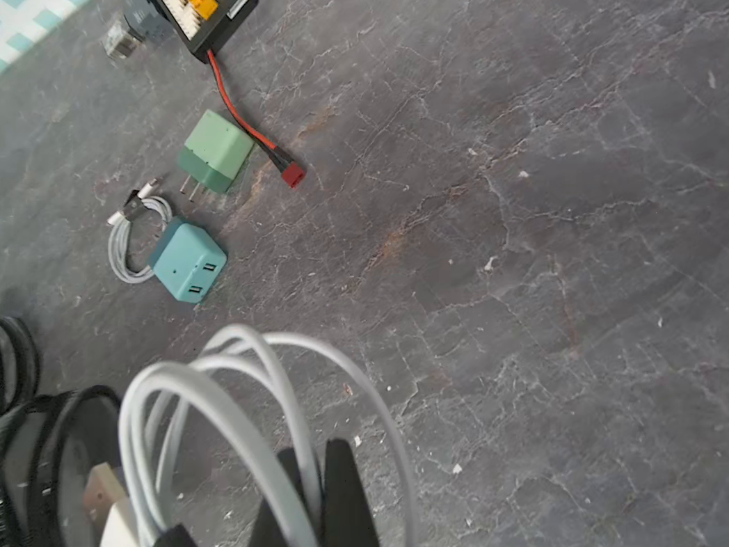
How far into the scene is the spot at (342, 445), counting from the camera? Approx. 0.099 m.
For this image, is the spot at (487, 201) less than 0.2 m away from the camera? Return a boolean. False
